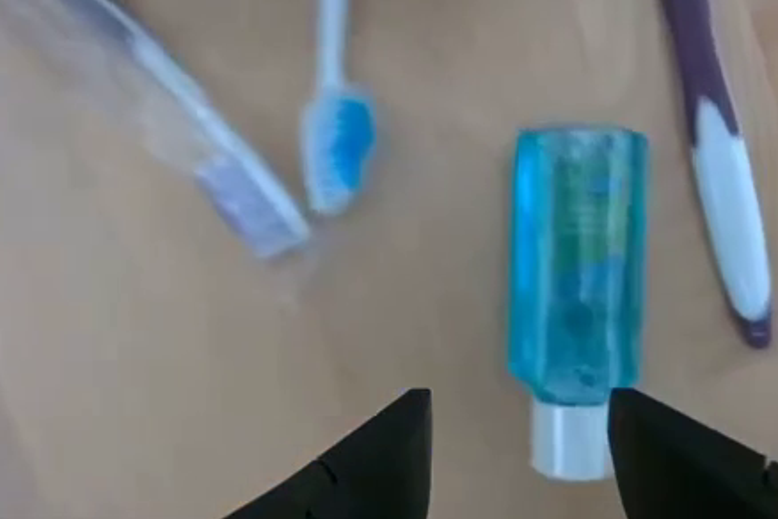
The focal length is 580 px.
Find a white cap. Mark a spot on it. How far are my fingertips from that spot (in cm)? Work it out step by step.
Where the fingertips would meet: pixel (520, 410), depth ≈ 10.9 cm
White cap: pixel (571, 443), depth ≈ 14.6 cm
Forward = object depth - fingertip depth = 14.6 - 10.9 = 3.7 cm
Right of the fingertips ≈ 1.7 cm
Down from the fingertips ≈ 1.5 cm
Distance = sqrt(forward^2 + right^2 + down^2) = sqrt(3.7^2 + 1.7^2 + 1.5^2) = 4.3 cm
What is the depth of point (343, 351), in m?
0.162
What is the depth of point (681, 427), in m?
0.085
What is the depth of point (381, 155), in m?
0.157
